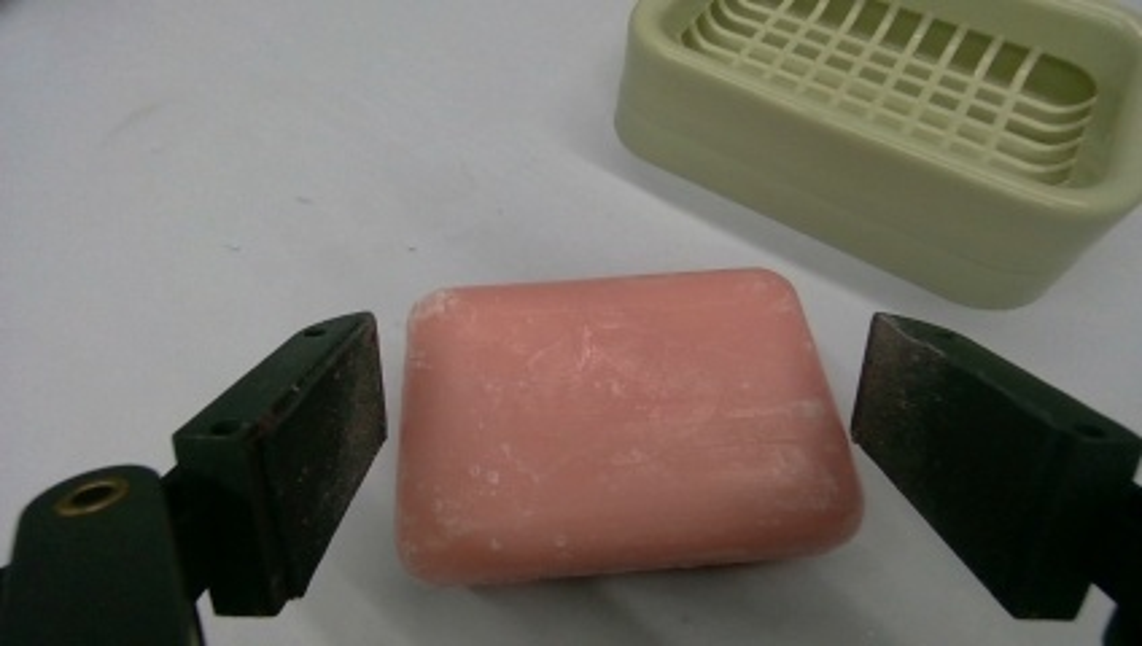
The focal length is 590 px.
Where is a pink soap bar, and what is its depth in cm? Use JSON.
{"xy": [623, 442], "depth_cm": 9.6}
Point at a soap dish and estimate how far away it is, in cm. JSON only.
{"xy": [925, 181], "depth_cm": 12.6}
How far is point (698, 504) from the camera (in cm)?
9.3
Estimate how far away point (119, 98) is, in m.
0.185
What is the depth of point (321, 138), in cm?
17.5
